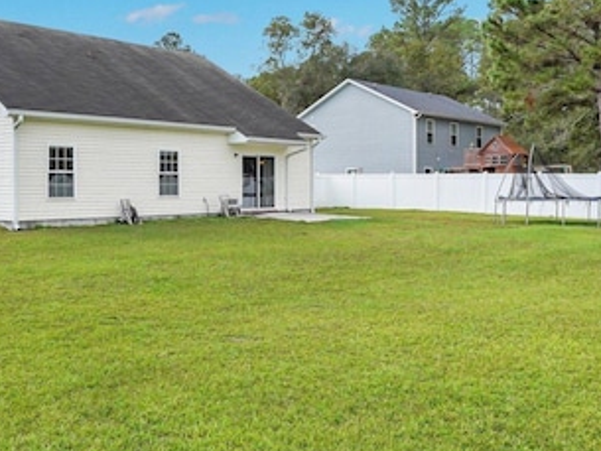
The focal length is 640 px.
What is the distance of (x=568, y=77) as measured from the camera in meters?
24.1

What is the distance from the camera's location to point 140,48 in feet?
64.2

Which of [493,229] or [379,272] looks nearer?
[379,272]

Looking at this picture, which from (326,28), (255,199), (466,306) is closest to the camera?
(466,306)

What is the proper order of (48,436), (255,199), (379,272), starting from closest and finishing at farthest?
(48,436), (379,272), (255,199)

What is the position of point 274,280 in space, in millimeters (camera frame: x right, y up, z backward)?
(-340, -664, -7837)

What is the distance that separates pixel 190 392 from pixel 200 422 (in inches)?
17.8

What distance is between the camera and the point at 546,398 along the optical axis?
3.91m

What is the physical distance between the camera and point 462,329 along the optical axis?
5534mm

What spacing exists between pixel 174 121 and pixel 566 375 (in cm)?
1270

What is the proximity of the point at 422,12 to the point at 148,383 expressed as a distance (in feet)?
158

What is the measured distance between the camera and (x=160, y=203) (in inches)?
620

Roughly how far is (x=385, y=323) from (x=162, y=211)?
36.0ft

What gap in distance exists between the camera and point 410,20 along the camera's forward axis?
48.0m

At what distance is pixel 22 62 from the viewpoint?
14.8 meters

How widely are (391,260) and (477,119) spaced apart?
25548mm

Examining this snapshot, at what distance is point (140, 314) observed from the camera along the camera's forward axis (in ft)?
19.1

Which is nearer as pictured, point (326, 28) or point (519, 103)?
point (519, 103)

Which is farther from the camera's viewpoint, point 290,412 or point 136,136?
point 136,136

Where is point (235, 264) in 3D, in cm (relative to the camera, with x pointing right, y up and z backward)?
(-95, -55, -903)

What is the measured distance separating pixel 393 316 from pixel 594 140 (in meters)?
32.1

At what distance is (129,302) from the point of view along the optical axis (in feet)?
20.8

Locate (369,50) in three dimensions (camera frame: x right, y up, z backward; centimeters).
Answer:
(430, 1132, -4106)
